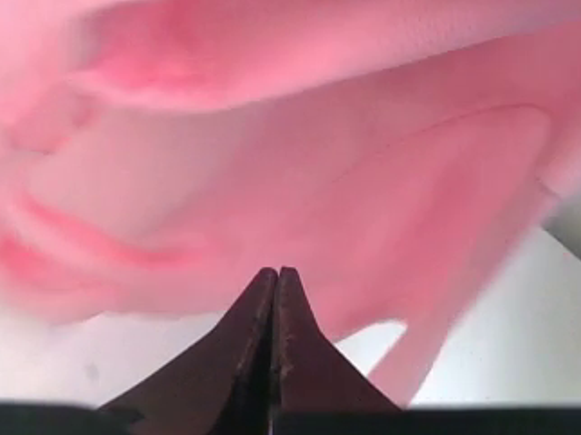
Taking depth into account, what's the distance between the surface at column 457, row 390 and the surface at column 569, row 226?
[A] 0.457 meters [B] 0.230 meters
B

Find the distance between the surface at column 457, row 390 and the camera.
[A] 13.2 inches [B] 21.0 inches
B

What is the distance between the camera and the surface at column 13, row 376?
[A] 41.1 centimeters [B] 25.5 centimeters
A

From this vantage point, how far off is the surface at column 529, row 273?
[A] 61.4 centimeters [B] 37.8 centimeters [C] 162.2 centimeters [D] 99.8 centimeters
A

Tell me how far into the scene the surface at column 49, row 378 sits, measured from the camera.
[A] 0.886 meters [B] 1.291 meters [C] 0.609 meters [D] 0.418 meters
D

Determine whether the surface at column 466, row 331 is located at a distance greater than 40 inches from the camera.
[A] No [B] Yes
A

